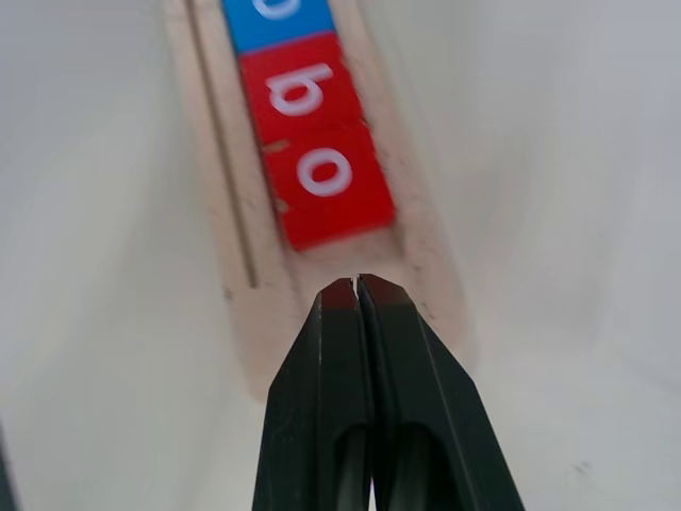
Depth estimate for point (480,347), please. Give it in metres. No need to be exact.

Estimated at 0.12 metres.

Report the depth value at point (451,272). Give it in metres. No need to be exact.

Estimated at 0.12 metres.

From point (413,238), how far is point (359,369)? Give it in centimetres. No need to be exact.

Best guess: 7 centimetres.

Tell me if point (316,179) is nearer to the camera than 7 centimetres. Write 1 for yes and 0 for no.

0

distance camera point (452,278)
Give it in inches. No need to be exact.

Roughly 5 inches.

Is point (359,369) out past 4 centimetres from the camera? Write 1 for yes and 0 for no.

1

